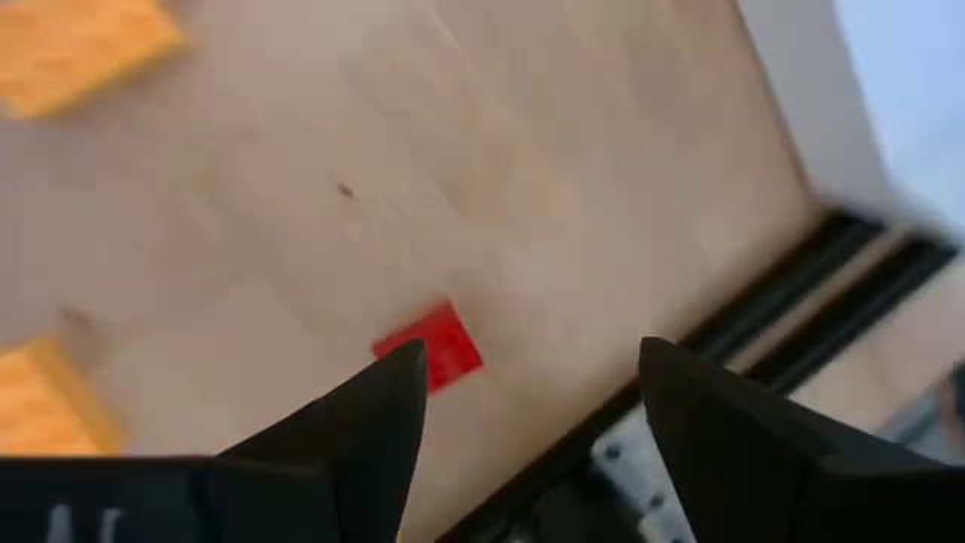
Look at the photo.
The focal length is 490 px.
distance camera the small red block Around 254 mm.
Which direction, left or right, aligns the end effector with the small red block? Going by the photo, left.
